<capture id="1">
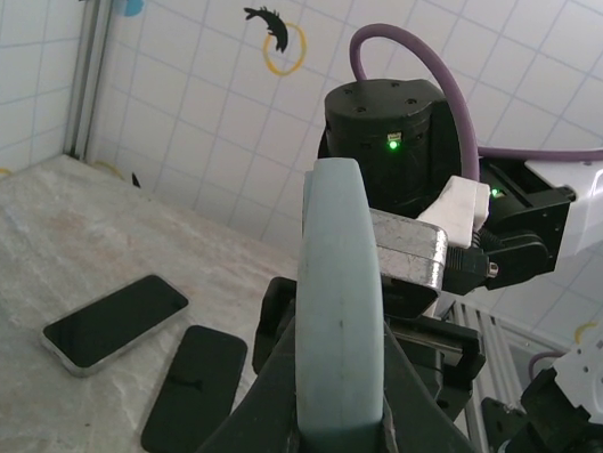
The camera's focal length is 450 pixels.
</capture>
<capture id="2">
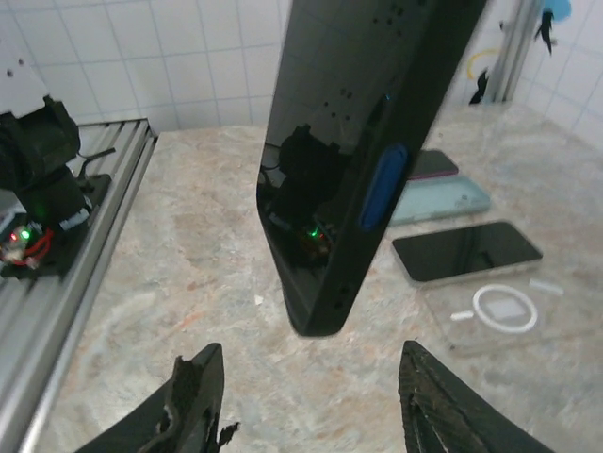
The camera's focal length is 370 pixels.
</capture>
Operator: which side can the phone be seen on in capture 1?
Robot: left
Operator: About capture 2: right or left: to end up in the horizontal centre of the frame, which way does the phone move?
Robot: left
